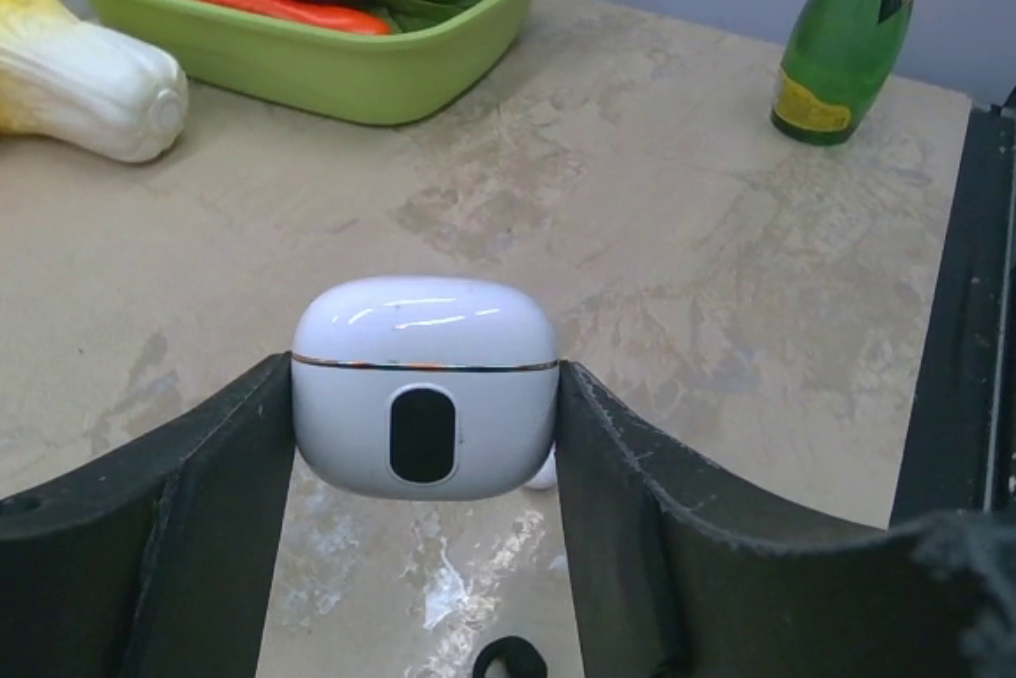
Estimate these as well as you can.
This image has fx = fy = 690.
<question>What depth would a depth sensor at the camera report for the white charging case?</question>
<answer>It's 12.7 centimeters away.</answer>
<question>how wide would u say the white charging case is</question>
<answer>5.0 centimeters</answer>
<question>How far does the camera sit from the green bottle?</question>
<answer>Around 43.7 centimeters.</answer>
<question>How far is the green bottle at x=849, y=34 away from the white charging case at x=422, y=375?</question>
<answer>That's roughly 43.7 centimeters.</answer>
